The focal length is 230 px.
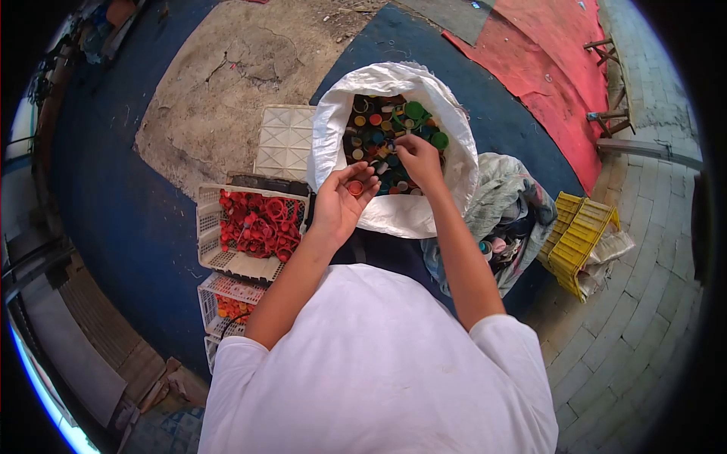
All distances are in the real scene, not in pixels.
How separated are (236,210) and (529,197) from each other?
1.197 m

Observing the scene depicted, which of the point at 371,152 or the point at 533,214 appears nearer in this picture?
the point at 371,152

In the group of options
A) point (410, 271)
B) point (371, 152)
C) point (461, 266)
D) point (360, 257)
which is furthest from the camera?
point (371, 152)

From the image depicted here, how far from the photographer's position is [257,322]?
1.121 ft

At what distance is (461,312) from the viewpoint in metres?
0.360

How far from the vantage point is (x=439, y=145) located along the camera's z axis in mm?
619

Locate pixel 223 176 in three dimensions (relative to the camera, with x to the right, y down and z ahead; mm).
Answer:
(-862, -337, 1306)

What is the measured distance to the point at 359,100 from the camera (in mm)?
608

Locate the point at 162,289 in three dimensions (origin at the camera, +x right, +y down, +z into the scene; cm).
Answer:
(-192.6, 60.8, 165.7)

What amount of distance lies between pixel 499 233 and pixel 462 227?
1.902ft

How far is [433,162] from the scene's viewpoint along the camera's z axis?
417mm

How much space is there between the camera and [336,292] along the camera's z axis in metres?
0.345

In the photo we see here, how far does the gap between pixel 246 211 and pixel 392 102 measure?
0.727 meters

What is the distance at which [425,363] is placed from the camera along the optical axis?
21.4 centimetres

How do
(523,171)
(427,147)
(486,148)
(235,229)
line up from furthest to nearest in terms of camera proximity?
(486,148) → (235,229) → (523,171) → (427,147)

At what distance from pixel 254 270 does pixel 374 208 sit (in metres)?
0.659

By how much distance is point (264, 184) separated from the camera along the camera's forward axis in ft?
3.010

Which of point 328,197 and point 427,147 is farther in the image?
point 427,147

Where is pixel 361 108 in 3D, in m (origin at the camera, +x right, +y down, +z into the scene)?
(0.015, -0.347, 0.611)

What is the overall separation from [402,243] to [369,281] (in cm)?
36.4

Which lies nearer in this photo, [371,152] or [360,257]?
[360,257]

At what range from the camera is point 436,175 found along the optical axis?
1.345 ft

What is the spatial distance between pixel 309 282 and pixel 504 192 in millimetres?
614
